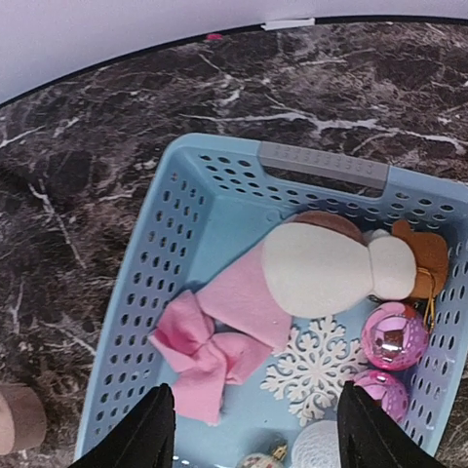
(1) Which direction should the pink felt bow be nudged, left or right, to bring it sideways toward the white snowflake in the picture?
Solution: Right.
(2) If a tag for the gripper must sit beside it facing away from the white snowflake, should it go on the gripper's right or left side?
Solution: Left.
